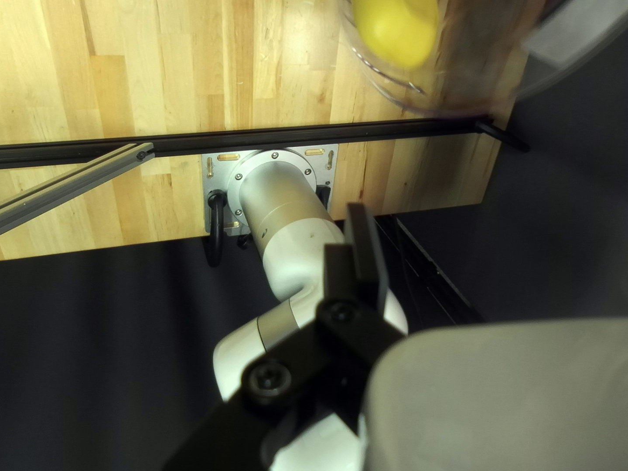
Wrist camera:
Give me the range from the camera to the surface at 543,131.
68 cm
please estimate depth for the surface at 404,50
43 cm
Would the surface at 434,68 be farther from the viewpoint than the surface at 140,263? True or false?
false
